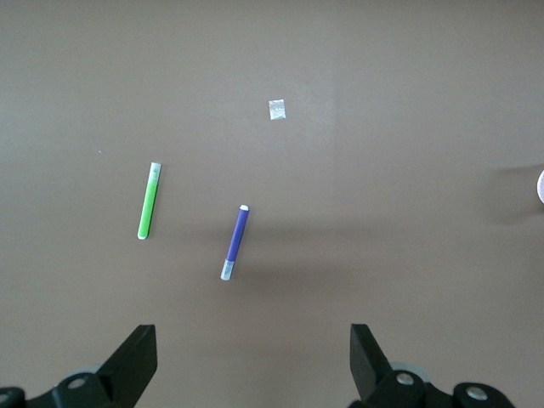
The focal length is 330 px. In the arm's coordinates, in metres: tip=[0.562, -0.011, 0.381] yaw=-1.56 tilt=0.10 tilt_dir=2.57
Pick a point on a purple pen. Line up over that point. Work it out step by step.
Purple pen: pixel (244, 210)
Where the gripper would land: (280, 205)
Offset right in the image ≈ -0.060 m
Offset up in the image ≈ -0.006 m
Image right, in the arm's axes = (cos(yaw), sin(yaw)) = (cos(-1.56), sin(-1.56)) = (0.011, -1.000)
Image up, in the arm's axes = (-sin(yaw), cos(yaw)) = (1.000, 0.011)
Move = offset right × image right + offset up × image up = -0.060 × (0.011, -1.000) + (-0.006) × (1.000, 0.011) = (-0.007, 0.060) m
New position = tip + move = (0.562, -0.011) + (-0.007, 0.060) = (0.555, 0.049) m
Distance to move = √((-0.007)² + 0.060²) = 0.060 m
Lined up before moving (within 0.02 m)? 0.060 ≥ 0.02, so no
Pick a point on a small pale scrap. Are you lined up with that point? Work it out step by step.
Small pale scrap: pixel (276, 106)
Where the gripper would land: (280, 205)
Offset right in the image ≈ -0.004 m
Offset up in the image ≈ 0.160 m
Image right, in the arm's axes = (cos(yaw), sin(yaw)) = (cos(-1.56), sin(-1.56)) = (0.011, -1.000)
Image up, in the arm's axes = (-sin(yaw), cos(yaw)) = (1.000, 0.011)
Move = offset right × image right + offset up × image up = -0.004 × (0.011, -1.000) + 0.160 × (1.000, 0.011) = (0.160, 0.006) m
New position = tip + move = (0.562, -0.011) + (0.160, 0.006) = (0.722, -0.005) m
Distance to move = √(0.160² + 0.006²) = 0.160 m
Lined up (within 0.02 m)? 0.160 ≥ 0.02, so no
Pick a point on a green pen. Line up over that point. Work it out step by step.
Green pen: pixel (155, 166)
Where the gripper would land: (280, 205)
Offset right in the image ≈ -0.204 m
Offset up in the image ≈ 0.069 m
Image right, in the arm's axes = (cos(yaw), sin(yaw)) = (cos(-1.56), sin(-1.56)) = (0.011, -1.000)
Image up, in the arm's axes = (-sin(yaw), cos(yaw)) = (1.000, 0.011)
Move = offset right × image right + offset up × image up = -0.204 × (0.011, -1.000) + 0.069 × (1.000, 0.011) = (0.067, 0.205) m
New position = tip + move = (0.562, -0.011) + (0.067, 0.205) = (0.629, 0.194) m
Distance to move = √(0.067² + 0.205²) = 0.216 m
Lined up before moving (within 0.02 m)? 0.216 ≥ 0.02, so no
